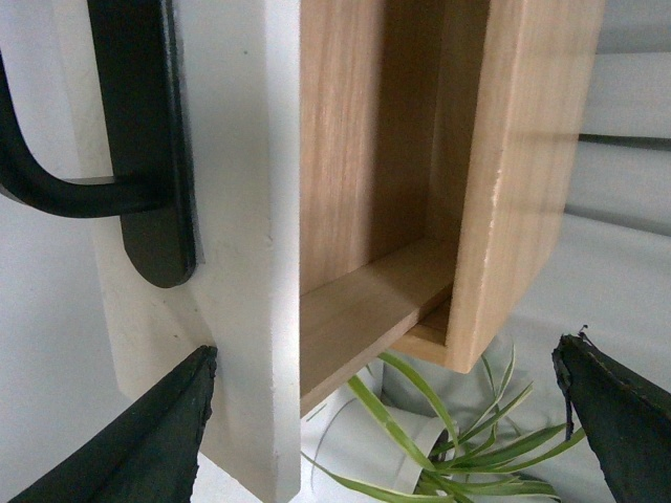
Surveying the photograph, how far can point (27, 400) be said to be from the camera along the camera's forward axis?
0.23 meters

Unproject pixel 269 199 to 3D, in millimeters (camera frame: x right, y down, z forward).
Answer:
(-12, -11, 78)

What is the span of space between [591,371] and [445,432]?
1.481 feet

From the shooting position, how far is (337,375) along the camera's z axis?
0.479 feet

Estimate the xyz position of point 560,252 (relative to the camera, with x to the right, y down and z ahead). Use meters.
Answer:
(0.231, -0.005, 0.427)

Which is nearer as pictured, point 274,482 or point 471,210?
point 274,482

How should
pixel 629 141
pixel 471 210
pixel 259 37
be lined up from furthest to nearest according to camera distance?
1. pixel 629 141
2. pixel 471 210
3. pixel 259 37

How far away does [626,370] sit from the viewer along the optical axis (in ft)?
0.28

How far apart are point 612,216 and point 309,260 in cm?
32.9

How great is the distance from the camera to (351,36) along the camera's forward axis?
0.19 metres

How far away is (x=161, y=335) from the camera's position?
0.11m

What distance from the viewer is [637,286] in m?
0.39

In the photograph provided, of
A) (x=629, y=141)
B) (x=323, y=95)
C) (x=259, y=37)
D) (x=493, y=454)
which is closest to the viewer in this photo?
(x=259, y=37)

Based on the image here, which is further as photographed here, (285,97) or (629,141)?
(629,141)

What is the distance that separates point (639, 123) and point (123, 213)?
16.21 inches

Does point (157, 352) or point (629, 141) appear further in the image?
point (629, 141)

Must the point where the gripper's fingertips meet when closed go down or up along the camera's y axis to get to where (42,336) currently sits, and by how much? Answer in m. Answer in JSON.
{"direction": "down", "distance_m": 0.022}

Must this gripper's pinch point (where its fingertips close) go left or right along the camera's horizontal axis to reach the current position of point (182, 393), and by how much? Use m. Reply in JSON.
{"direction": "left", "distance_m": 0.038}

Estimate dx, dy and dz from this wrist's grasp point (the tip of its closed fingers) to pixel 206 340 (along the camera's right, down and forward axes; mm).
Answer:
(-39, -2, 0)

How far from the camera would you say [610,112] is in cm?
35.7

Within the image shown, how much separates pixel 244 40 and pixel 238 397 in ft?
0.25

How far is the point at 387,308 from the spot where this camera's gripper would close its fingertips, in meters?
0.09

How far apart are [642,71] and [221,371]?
1.344ft

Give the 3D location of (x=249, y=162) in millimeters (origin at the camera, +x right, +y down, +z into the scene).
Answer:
(-16, -17, 78)

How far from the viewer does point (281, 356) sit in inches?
3.60

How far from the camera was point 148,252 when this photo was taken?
99 millimetres

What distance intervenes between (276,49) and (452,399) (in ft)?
1.77
